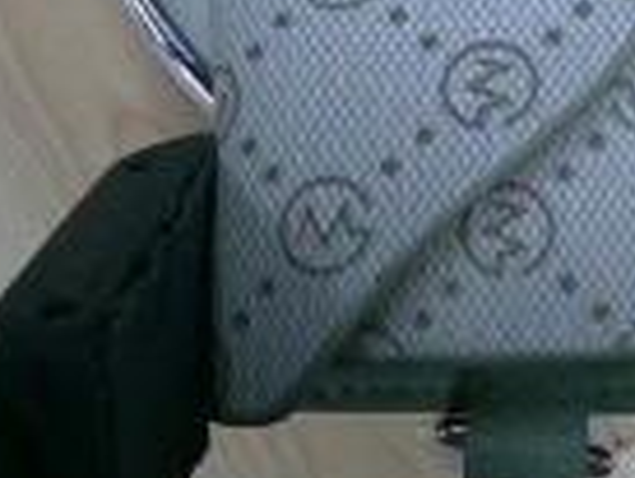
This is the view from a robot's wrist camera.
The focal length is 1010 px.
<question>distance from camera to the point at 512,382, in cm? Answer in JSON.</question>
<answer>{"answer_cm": 8.9}</answer>
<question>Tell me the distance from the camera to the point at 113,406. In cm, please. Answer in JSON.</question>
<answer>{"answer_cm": 7.1}</answer>
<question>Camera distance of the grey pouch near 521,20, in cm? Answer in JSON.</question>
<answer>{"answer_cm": 8.2}</answer>
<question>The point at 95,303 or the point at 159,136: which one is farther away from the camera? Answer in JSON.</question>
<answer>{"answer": "point at 159,136"}</answer>
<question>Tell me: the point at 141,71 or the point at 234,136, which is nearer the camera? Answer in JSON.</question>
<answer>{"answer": "point at 234,136"}</answer>
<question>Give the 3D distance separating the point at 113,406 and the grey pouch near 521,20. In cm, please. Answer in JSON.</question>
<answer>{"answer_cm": 4.4}</answer>
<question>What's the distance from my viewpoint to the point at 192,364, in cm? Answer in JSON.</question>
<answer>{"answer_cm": 8.7}</answer>
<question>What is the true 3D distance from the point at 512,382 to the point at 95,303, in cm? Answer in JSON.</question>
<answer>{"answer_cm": 3.8}</answer>
